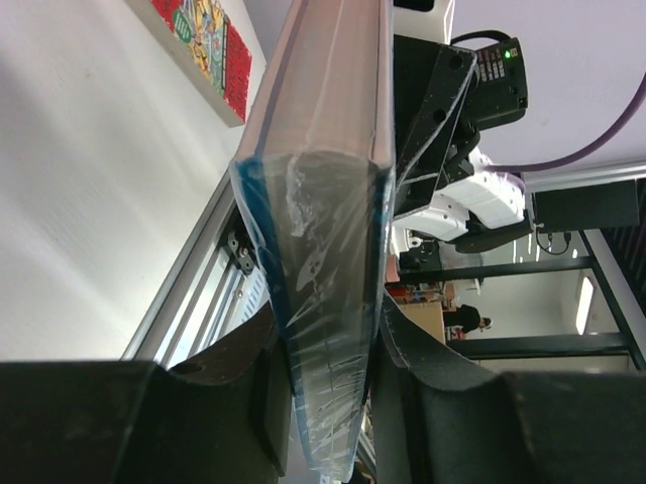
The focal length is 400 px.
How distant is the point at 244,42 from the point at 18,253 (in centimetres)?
47.5

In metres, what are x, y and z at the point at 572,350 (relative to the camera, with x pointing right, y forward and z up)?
(2.456, 3.918, -1.083)

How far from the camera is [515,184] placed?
0.530 meters

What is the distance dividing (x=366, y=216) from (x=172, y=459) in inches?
1.69

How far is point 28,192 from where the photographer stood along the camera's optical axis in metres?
0.260

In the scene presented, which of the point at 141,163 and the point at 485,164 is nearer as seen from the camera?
the point at 141,163

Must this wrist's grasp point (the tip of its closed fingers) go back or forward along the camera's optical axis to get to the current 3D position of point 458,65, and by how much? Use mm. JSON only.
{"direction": "forward", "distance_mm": 84}

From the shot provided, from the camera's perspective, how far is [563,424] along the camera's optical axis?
0.099 ft

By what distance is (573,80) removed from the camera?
2.403ft

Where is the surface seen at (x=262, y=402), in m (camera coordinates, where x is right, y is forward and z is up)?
(-0.012, 0.070, -0.028)

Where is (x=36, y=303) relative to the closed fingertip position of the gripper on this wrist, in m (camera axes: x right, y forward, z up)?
(-0.193, 0.108, -0.021)

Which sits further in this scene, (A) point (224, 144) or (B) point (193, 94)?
(A) point (224, 144)

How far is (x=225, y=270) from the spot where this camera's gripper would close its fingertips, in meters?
0.352

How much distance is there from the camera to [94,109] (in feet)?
1.045

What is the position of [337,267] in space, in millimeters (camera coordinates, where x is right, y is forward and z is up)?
(2, 73, -5)

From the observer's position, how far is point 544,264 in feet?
16.022

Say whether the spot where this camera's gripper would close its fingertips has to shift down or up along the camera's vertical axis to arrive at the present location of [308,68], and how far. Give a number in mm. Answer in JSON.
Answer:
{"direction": "up", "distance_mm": 52}

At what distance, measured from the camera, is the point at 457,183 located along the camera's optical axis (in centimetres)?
44.6

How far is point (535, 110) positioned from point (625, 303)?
4.163 meters

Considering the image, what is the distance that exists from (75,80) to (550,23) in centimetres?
70.8

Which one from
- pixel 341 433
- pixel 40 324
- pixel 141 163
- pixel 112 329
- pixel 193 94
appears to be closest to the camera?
pixel 341 433

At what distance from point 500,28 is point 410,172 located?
0.575 metres

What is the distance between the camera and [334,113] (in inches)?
2.56

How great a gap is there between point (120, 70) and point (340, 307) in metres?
0.368

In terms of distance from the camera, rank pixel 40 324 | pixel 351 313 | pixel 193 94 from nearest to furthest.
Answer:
pixel 351 313
pixel 40 324
pixel 193 94

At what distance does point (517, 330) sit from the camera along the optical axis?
4.625m

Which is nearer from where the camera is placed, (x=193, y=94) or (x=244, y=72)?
(x=193, y=94)
